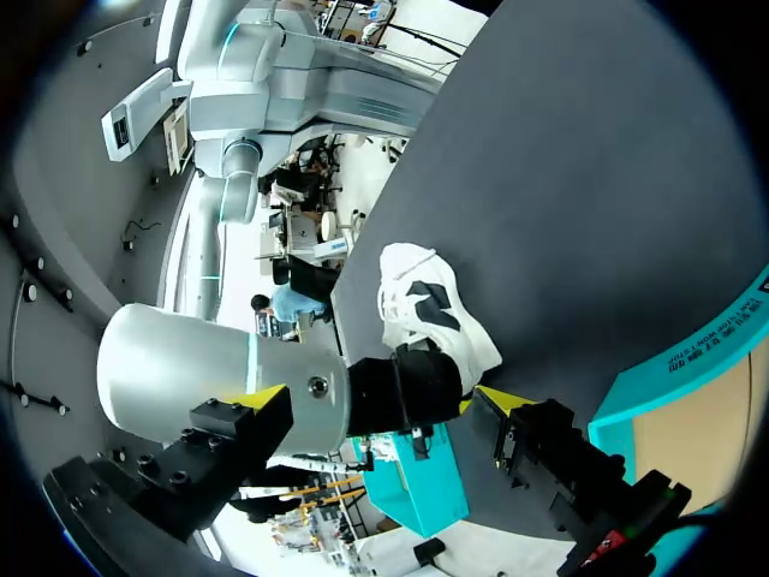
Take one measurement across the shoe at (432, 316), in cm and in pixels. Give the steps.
Actual span ≈ 12.9 cm
Edge pixels: (386, 343), (461, 300)
Span in pixels = √((461 - 386)² + (343 - 300)²) = 86 px
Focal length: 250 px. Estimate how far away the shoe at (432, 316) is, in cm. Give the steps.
Distance from the camera = focal length × actual span / span in pixels = 250 × 12.9 / 86 = 37.5 cm
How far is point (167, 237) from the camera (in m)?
2.580
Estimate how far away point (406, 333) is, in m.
0.338
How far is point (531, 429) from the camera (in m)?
0.064
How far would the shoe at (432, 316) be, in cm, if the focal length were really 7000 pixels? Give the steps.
Distance from the camera = focal length × actual span / span in pixels = 7000 × 12.9 / 86 = 1050.0 cm
